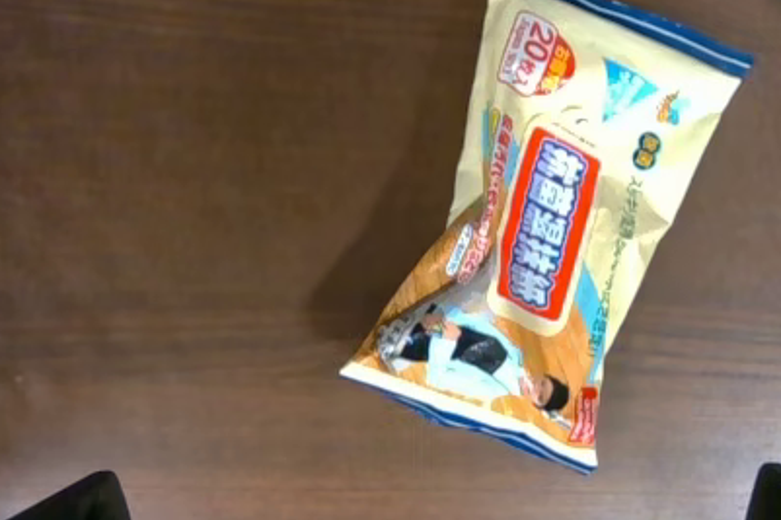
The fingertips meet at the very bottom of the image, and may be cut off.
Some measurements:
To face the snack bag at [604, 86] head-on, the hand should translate 7.7 cm to the right and 2.2 cm up.
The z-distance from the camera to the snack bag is 30.3 cm.
